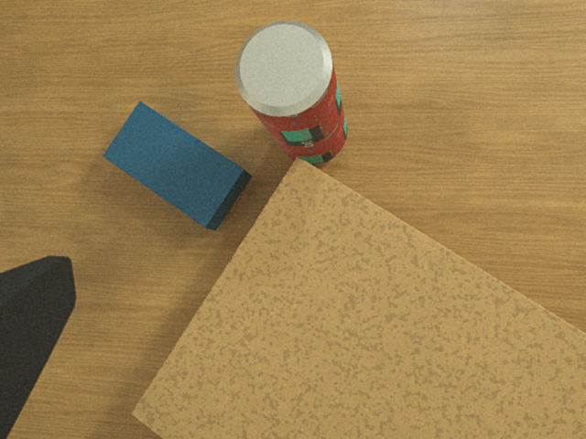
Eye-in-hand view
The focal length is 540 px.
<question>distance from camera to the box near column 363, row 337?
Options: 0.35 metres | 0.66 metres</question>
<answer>0.35 metres</answer>
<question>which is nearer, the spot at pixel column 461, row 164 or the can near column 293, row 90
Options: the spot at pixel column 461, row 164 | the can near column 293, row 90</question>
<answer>the can near column 293, row 90</answer>
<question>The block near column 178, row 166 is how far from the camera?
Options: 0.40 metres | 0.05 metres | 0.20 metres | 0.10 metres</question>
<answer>0.40 metres</answer>
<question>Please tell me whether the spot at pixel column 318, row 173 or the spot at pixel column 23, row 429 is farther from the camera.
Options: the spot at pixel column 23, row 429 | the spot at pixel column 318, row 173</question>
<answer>the spot at pixel column 23, row 429</answer>
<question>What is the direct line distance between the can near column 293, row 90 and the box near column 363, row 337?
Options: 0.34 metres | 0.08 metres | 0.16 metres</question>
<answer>0.16 metres</answer>
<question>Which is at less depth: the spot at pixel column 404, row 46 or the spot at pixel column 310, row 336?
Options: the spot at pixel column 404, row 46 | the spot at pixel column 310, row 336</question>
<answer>the spot at pixel column 310, row 336</answer>
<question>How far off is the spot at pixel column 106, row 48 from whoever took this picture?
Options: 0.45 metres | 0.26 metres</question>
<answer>0.45 metres</answer>
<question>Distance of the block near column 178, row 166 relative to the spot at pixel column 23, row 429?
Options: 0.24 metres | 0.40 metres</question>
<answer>0.24 metres</answer>
